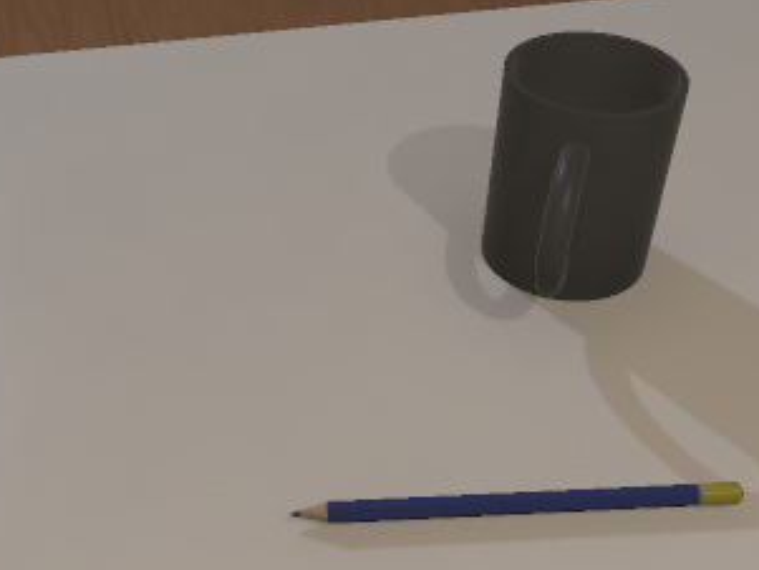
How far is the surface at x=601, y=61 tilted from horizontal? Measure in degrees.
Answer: roughly 90°
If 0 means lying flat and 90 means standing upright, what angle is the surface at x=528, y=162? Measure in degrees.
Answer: roughly 90°
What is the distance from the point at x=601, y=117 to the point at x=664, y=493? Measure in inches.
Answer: roughly 5.0 inches
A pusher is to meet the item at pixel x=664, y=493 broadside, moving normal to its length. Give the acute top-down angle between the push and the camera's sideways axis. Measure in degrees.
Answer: roughly 82°
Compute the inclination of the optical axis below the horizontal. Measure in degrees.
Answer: roughly 37°
